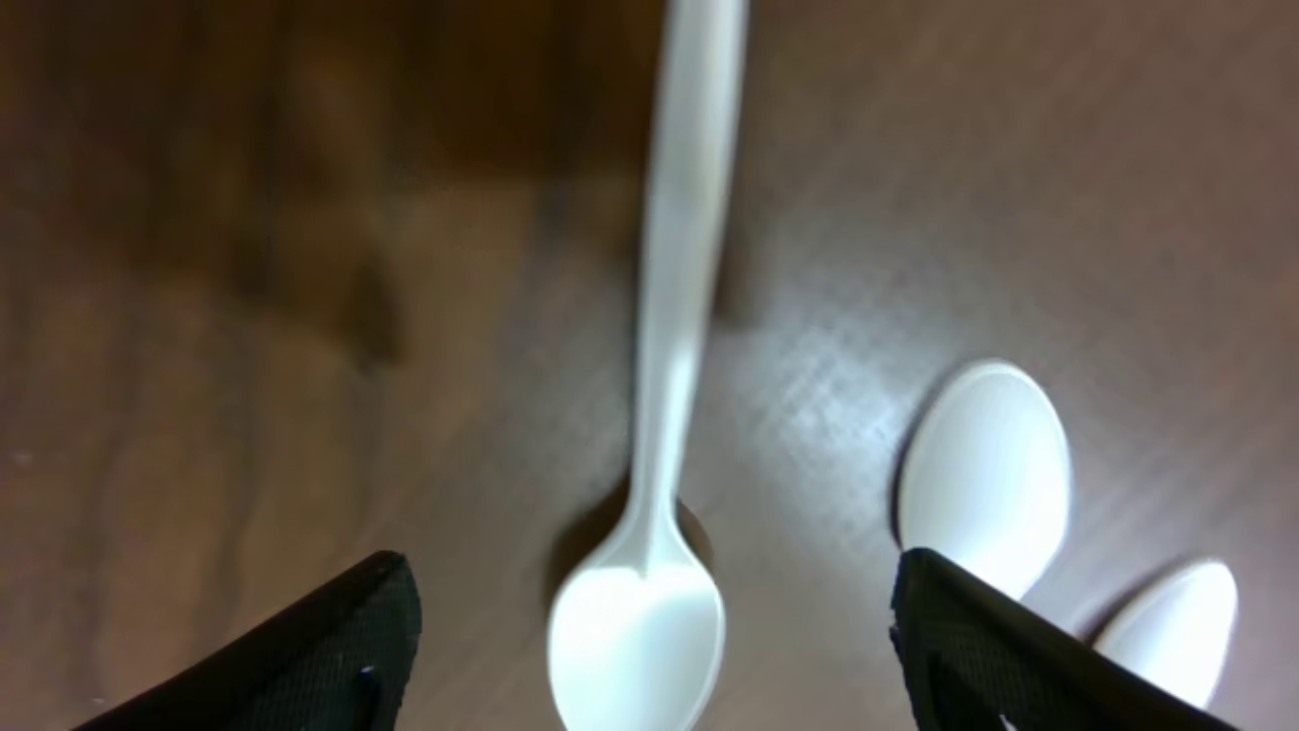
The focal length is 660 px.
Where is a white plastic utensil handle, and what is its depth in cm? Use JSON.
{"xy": [697, 110], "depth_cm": 10.1}
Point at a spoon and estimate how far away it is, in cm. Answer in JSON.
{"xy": [638, 616], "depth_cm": 14.7}
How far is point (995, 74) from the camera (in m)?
0.10
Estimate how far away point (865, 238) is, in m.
0.11
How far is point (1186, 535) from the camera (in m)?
0.15
